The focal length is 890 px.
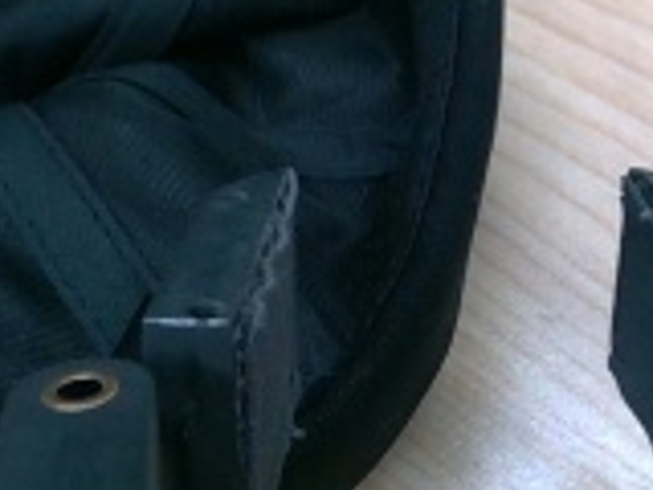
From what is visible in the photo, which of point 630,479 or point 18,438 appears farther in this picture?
point 630,479

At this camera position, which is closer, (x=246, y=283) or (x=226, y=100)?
(x=246, y=283)

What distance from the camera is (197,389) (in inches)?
2.80

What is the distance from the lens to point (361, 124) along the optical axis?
0.174 meters

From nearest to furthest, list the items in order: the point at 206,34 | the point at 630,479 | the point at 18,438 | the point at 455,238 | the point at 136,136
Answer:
the point at 18,438 → the point at 455,238 → the point at 630,479 → the point at 136,136 → the point at 206,34

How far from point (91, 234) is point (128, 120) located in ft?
0.106

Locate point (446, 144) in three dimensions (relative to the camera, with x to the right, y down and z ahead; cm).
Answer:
(1.4, -1.2, 10.4)

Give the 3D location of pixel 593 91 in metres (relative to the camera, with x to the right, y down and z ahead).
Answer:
(0.057, -0.033, 0.184)

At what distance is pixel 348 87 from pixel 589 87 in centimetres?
5.2

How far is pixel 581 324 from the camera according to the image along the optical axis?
0.159 metres

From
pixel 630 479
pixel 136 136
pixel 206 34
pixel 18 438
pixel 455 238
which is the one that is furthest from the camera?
pixel 206 34

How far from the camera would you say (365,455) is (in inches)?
5.13

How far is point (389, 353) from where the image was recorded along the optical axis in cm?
10.5

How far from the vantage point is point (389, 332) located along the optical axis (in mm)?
105

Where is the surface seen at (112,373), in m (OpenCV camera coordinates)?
(-0.016, 0.010, 0.070)

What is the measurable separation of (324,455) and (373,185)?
0.220 feet

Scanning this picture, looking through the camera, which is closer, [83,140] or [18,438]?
[18,438]

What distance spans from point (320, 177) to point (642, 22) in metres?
0.083

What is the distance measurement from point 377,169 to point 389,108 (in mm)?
14

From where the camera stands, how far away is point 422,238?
10.2 cm

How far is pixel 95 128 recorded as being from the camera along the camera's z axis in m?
0.171

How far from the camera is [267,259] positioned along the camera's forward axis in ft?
0.270

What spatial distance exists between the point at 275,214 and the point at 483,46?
0.039 meters
